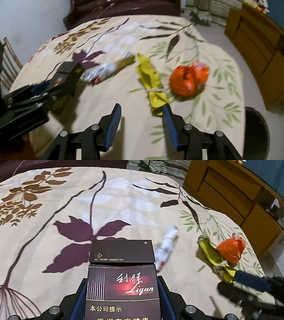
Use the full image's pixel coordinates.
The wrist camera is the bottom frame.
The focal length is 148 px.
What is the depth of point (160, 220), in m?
0.233
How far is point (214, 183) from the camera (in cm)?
123.5
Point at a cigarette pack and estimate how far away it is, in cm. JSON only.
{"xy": [122, 299], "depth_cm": 10.0}
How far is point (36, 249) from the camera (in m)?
0.162
